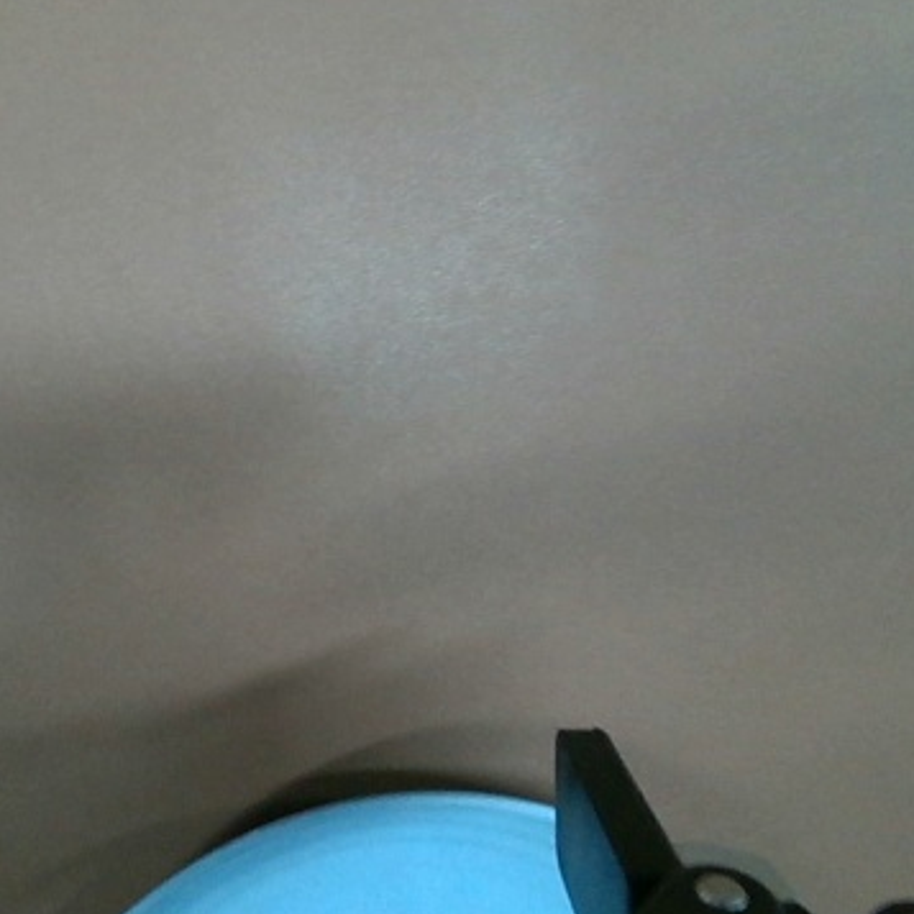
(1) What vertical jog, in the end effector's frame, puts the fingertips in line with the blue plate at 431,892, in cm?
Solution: down 7 cm
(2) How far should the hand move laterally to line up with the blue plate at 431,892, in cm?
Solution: right 4 cm
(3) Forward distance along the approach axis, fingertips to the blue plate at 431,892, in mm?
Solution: 60 mm
